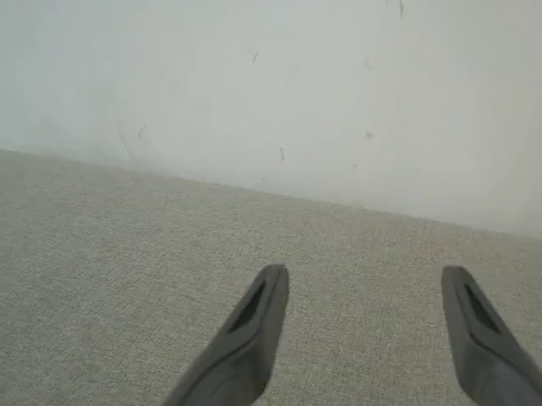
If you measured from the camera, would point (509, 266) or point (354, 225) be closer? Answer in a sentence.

The closer one is point (509, 266).

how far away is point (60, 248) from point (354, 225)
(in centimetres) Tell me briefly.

25.9 centimetres

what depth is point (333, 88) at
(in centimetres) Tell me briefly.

Maybe 51.9 centimetres.

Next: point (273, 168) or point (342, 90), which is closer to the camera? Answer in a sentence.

The closer one is point (342, 90).

